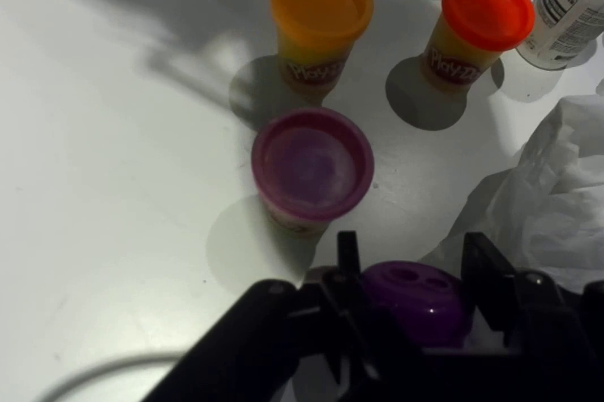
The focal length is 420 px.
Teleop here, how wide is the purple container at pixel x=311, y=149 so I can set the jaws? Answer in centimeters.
It's about 5.1 cm across.
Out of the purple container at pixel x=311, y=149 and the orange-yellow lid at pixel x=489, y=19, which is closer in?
The purple container, by the look of it.
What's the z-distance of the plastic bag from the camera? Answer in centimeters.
It's about 23.6 cm away.
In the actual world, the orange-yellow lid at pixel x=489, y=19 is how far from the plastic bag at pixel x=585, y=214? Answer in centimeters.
I'd say 12.1 cm.
